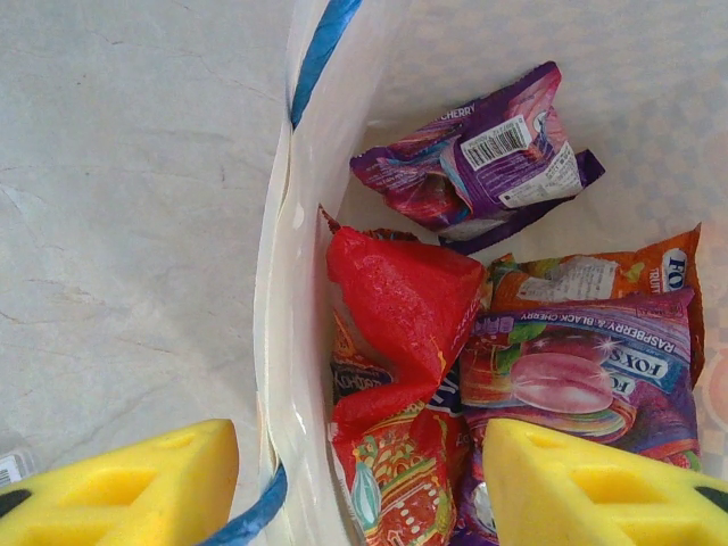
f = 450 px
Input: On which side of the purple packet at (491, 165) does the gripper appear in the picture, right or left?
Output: left
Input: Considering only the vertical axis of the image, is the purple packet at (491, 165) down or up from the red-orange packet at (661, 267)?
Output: up
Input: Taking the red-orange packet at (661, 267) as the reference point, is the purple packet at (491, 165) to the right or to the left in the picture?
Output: left
